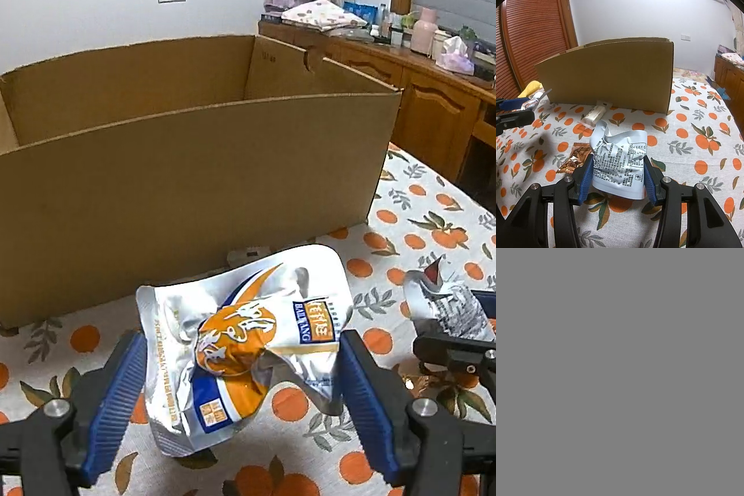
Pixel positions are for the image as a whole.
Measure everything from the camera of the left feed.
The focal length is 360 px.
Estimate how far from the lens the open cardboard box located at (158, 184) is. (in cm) 18 cm.
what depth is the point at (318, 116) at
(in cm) It's 20 cm away.
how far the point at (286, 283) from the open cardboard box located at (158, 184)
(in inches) Close to 4 in.
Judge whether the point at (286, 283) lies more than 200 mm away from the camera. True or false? false
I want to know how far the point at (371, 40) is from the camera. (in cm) Somewhere near 146 cm.
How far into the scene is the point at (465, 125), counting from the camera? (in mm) 1084 mm or so.
